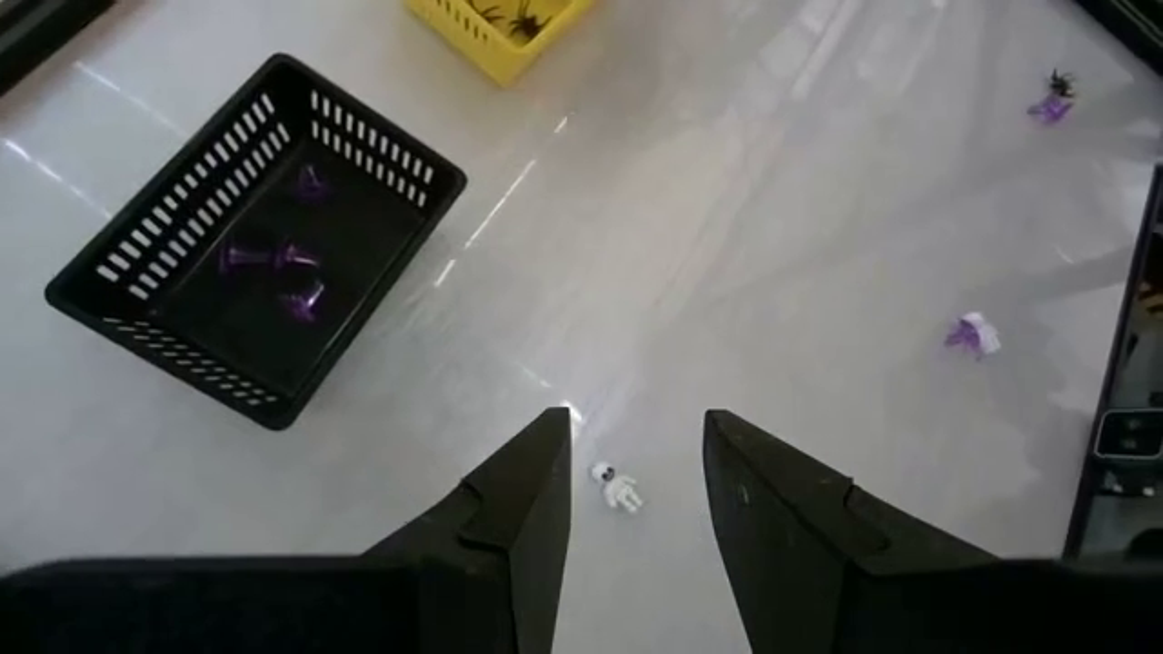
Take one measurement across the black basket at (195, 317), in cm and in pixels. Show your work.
Real span: about 15.4 cm
Edges: (161, 366), (356, 100)
Apparent span = sqrt((356 - 161)^2 + (366 - 100)^2) = 330 px
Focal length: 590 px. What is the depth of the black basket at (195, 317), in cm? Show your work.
Distance = focal length * real span / apparent span = 590 * 15.4 / 330 = 27.5 cm
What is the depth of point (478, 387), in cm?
33.8
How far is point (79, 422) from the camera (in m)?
0.280
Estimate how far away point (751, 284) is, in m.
0.406
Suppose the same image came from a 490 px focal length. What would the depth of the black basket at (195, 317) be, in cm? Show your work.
Distance = focal length * real span / apparent span = 490 * 15.4 / 330 = 22.9 cm
